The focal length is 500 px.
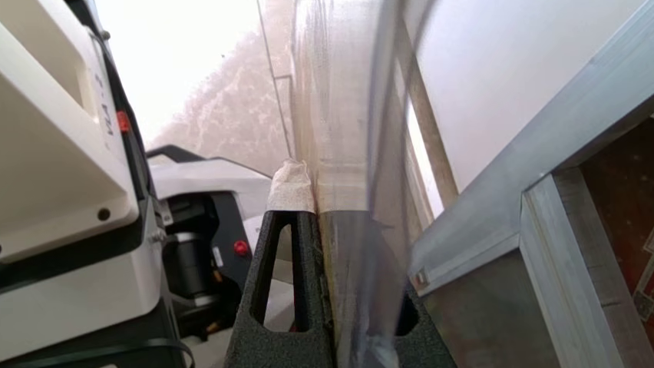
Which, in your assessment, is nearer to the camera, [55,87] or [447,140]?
[55,87]

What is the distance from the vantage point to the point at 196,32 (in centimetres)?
156.1

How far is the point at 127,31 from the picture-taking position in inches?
61.88

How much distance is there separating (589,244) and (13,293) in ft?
1.331

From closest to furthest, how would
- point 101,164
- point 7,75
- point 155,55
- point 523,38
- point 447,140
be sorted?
point 7,75, point 101,164, point 523,38, point 447,140, point 155,55

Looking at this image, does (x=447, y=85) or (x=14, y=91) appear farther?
(x=447, y=85)

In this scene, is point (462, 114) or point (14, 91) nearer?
point (14, 91)

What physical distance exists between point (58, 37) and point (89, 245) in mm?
161

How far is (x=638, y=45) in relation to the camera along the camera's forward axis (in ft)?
0.725

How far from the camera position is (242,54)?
5.017 feet

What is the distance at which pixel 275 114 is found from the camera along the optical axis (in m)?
1.460

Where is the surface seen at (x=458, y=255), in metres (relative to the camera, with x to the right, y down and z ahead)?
(0.119, 0.066, 0.470)

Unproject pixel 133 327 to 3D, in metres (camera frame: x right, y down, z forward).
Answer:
(-0.146, 0.108, 0.357)

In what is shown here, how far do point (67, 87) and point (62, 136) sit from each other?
0.333 ft

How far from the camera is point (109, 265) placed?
36.8cm

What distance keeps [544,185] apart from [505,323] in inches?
5.09

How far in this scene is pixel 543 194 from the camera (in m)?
0.340

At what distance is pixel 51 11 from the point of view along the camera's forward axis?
33.6 cm

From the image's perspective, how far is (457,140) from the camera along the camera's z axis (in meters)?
0.960

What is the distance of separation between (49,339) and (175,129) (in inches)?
45.65

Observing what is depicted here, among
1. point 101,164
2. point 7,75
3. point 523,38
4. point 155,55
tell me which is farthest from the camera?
point 155,55

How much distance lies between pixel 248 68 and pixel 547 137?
1.310m

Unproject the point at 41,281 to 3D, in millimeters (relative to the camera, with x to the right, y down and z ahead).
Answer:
(-225, 76, 367)
